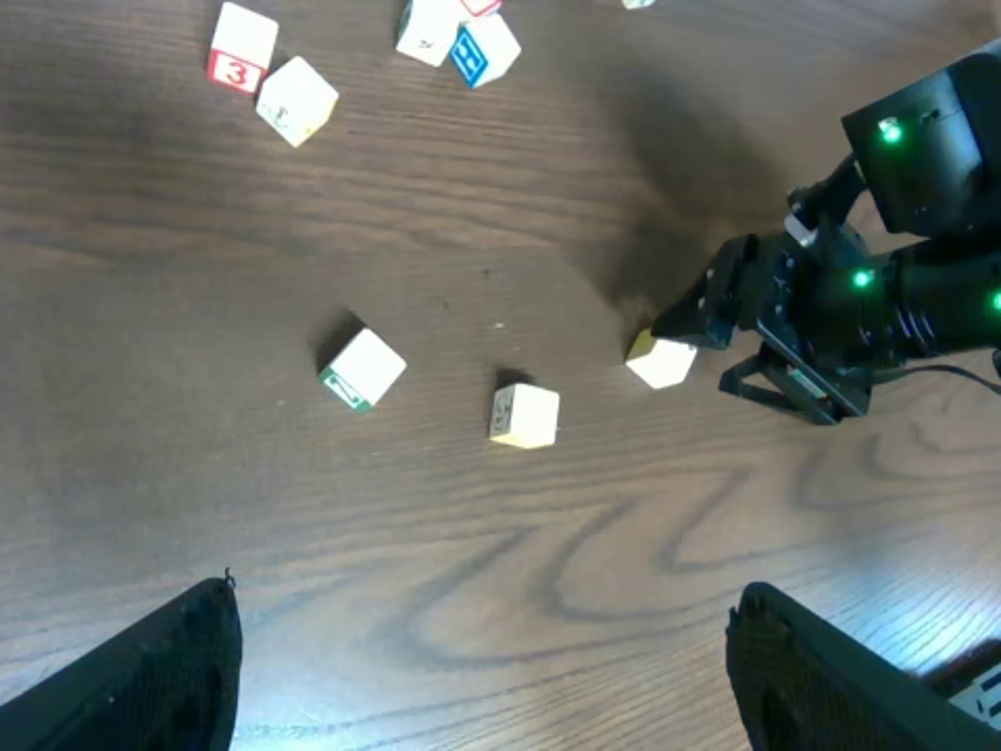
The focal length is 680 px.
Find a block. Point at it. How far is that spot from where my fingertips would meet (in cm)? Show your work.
Where the fingertips would meet: pixel (480, 616), depth ≈ 9.5 cm
Block: pixel (238, 74), depth ≈ 37.5 cm
Ahead = object depth − fingertip depth = 37.5 − 9.5 = 28.0 cm
Right of the fingertips ≈ -13.7 cm
Down from the fingertips ≈ -20.2 cm
Distance = √(ahead² + right² + down²) = √(28.0² + (-13.7)² + (-20.2)²) = 37.1 cm
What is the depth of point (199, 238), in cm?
36.1
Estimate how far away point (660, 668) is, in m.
0.435
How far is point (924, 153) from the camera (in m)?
0.266
